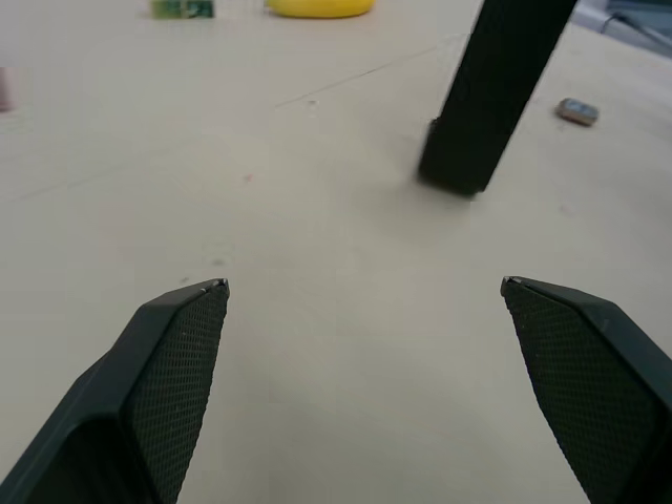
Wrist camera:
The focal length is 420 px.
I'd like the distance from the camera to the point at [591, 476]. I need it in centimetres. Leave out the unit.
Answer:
7.0
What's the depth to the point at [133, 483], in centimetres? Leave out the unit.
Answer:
6.1
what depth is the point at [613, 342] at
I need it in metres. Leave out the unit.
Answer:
0.066
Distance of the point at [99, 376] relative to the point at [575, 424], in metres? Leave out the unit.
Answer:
0.081
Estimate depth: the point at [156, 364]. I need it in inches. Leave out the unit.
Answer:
2.5
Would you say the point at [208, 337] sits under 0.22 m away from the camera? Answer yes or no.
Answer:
Yes
